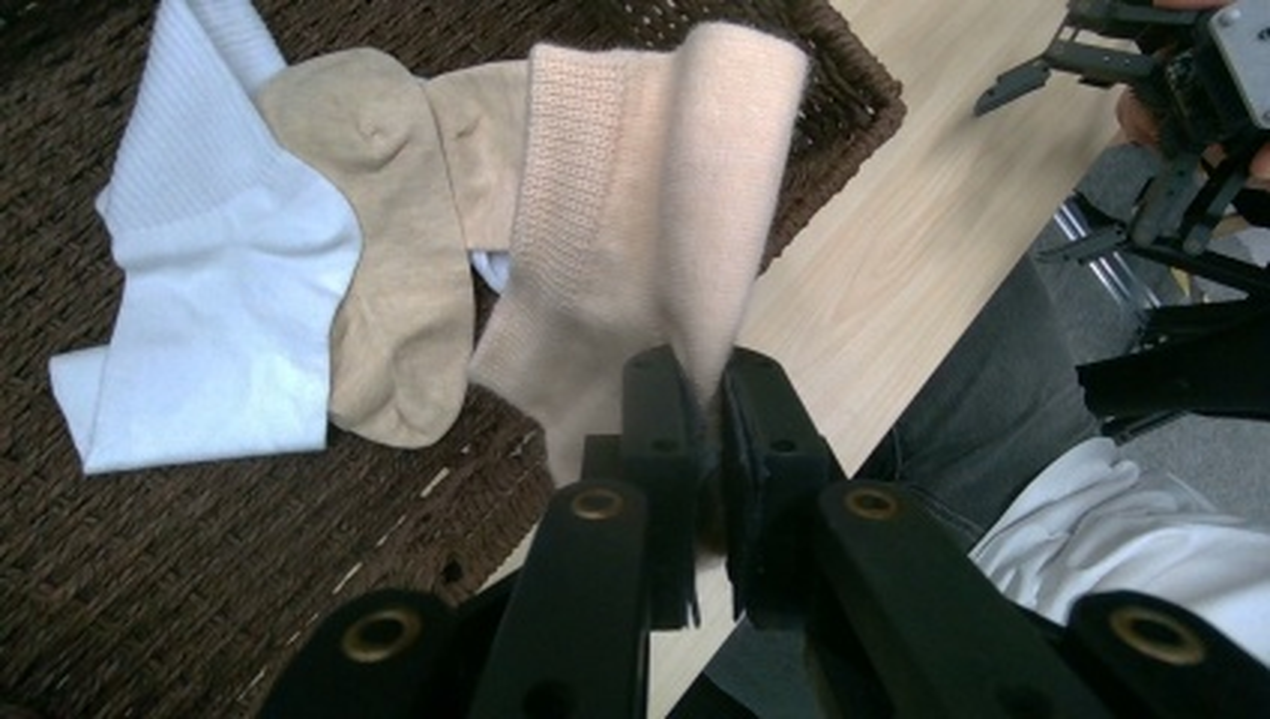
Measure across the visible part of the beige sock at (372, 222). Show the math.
Real size: about 16.4 cm
Endpoints: (334, 56), (424, 445)
Apparent size = sqrt((424 - 334)^2 + (445 - 56)^2) = 399 px
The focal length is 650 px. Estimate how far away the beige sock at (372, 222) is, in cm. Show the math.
Distance from the camera = focal length * real size / apparent size = 650 * 16.4 / 399 = 26.7 cm
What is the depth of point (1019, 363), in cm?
49.8
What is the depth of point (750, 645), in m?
0.45
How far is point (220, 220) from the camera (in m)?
0.26
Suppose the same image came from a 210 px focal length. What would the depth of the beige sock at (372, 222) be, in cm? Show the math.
Distance from the camera = focal length * real size / apparent size = 210 * 16.4 / 399 = 8.6 cm
